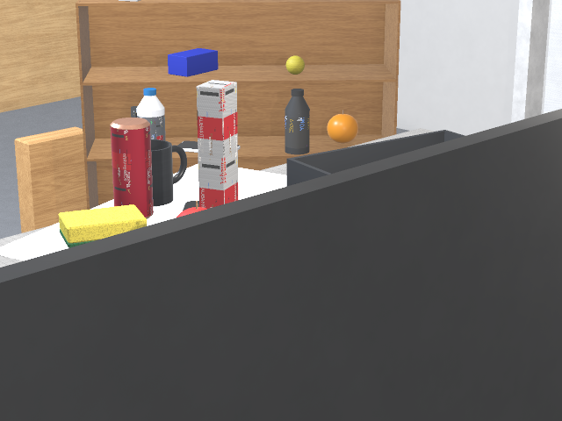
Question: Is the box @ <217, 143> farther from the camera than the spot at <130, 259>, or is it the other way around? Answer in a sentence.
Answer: Comparing the spot at <130, 259> and the box @ <217, 143>, the more distant object is the box @ <217, 143>.

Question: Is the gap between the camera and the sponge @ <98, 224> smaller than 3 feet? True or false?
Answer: False.

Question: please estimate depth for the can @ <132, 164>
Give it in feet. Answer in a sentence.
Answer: The distance between the lens and the can @ <132, 164> is 4.8 feet.

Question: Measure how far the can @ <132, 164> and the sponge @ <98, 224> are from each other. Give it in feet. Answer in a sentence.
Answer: Measured in 3D, the distance from the can @ <132, 164> to the sponge @ <98, 224> is 0.4 feet.

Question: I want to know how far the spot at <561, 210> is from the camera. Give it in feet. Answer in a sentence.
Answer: From the viewpoint of this photo, the spot at <561, 210> is 3.3 feet away.

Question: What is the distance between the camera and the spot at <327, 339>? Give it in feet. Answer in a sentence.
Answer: From the viewpoint of this photo, the spot at <327, 339> is 2.6 feet away.

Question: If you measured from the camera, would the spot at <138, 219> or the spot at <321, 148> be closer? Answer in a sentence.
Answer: Out of the spot at <138, 219> and the spot at <321, 148>, closest to the camera is the spot at <138, 219>.

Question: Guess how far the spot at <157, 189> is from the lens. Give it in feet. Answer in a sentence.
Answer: The photo places the spot at <157, 189> at a depth of 5.1 feet.

